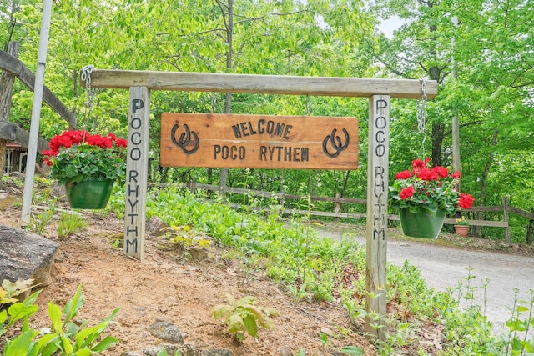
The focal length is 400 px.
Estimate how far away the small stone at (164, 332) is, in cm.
223.6
